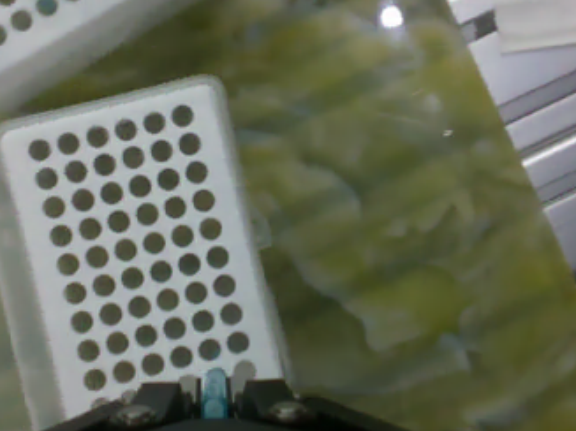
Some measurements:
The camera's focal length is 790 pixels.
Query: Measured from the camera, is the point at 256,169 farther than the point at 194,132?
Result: Yes
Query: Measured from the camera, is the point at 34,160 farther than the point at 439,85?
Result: No
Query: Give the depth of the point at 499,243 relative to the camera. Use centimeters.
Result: 35.6
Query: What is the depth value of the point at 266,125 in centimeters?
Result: 33.9
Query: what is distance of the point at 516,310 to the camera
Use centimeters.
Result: 35.8
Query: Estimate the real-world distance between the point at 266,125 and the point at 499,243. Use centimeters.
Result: 11.3
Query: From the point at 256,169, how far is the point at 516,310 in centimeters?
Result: 12.9
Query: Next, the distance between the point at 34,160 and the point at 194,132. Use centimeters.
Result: 5.4
